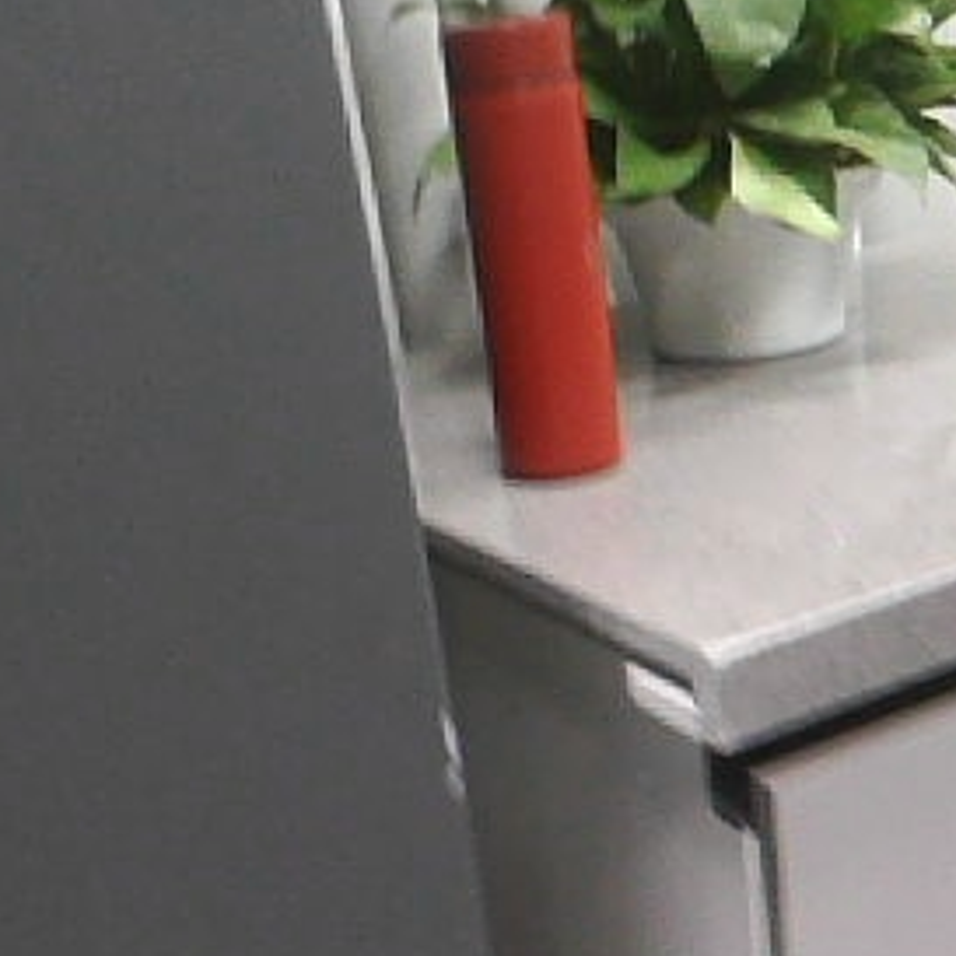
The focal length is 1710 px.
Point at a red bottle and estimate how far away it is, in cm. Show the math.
Location: (527, 246)
Opposite edges: (473, 249), (601, 231)
Span in pixels = √((601 - 473)² + (249 - 231)²) = 129 px
True span ≈ 7.0 cm
Distance = focal length × true span / span in pixels = 1710 × 7.0 / 129 = 92.8 cm
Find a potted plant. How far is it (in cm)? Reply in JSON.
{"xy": [747, 33], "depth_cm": 100.3}
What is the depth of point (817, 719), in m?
0.772
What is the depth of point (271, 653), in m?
0.554
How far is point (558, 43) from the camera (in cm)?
87.9
